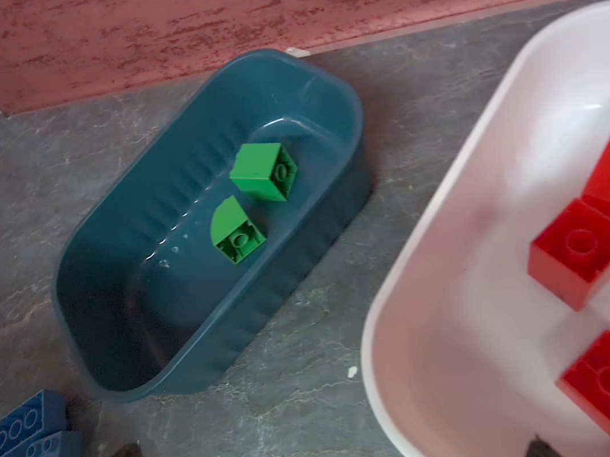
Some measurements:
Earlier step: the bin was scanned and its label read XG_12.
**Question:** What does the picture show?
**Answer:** It shows toy blocks in and around two plastic tubs on a grey surface.

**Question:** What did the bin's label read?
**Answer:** The bin's label read XG_12.

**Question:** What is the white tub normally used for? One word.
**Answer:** Storage

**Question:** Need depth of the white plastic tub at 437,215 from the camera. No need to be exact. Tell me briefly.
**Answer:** About 19 centimetres.

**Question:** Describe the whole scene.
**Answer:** A dark teal tub holding two green toy blocks sits on a grey, marbled surface. To its right is a larger white tub with red blocks in it, partly out of view. Blue blocks show at the lower left, and a worn reddish surface runs along the top.

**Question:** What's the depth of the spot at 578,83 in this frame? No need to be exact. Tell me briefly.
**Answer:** Approximately 23 centimetres.

